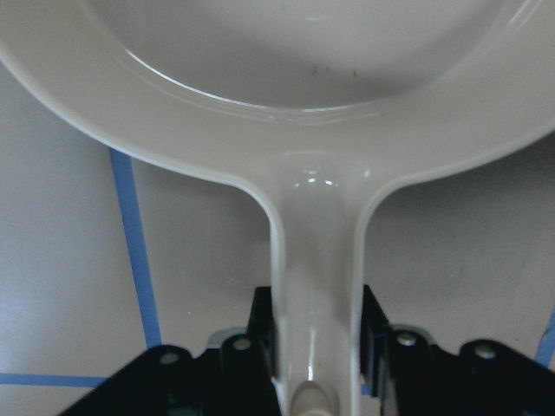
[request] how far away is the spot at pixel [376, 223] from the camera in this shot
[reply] 20.9 cm
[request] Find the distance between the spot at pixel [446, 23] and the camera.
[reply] 16.3 cm
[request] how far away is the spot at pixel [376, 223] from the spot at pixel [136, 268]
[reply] 13.3 cm
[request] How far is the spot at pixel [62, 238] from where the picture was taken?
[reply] 21.8 cm
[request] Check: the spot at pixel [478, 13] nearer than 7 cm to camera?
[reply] no
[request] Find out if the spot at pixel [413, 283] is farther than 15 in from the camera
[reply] no
